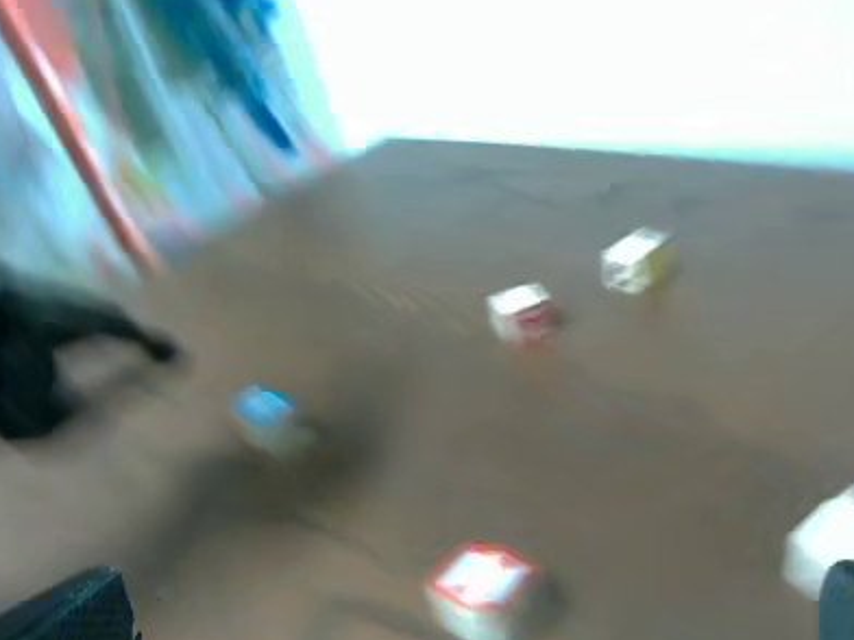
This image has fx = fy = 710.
Can I get the width of the block at (637,260)? A rough figure will do.
5 cm.
Work out how far the block at (637,260) is from the camera's viewpoint. A rough figure will do.
51 cm.
